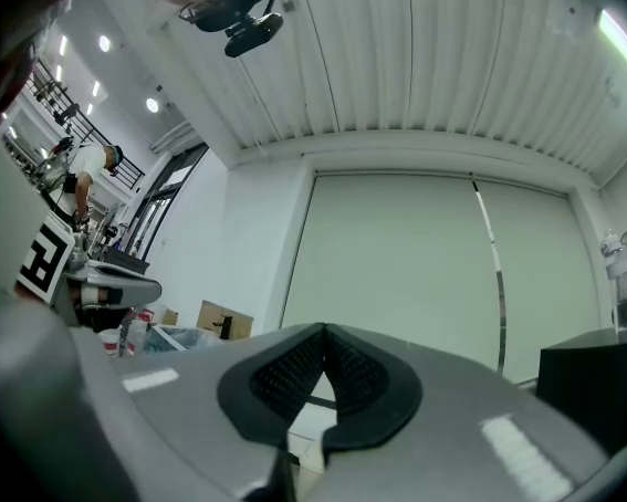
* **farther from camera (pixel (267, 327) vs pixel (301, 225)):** pixel (301, 225)
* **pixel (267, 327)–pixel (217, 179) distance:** 6.8 feet
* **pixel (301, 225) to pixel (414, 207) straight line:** 3.4 feet
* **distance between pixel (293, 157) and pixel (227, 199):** 3.0 feet
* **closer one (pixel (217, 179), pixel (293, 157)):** pixel (293, 157)
